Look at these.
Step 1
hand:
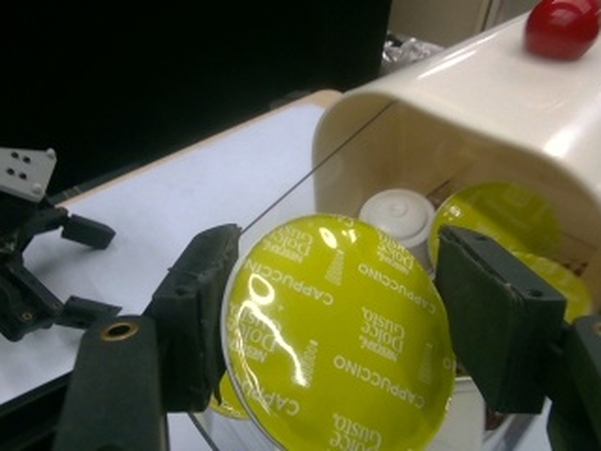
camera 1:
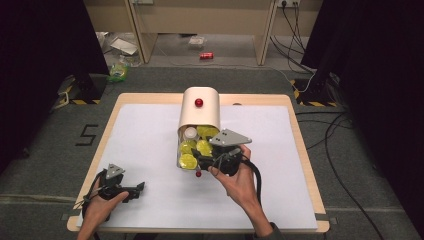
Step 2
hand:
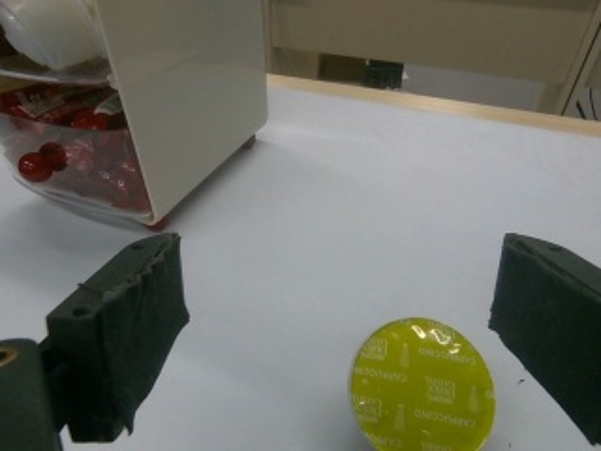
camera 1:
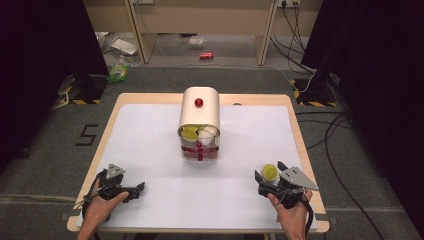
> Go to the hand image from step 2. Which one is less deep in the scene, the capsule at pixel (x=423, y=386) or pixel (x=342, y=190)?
the capsule at pixel (x=423, y=386)
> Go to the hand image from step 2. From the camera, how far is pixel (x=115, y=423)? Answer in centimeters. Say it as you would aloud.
seven centimetres
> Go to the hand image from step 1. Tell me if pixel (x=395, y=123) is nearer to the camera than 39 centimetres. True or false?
true
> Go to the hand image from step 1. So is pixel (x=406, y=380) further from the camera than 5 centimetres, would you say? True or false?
true
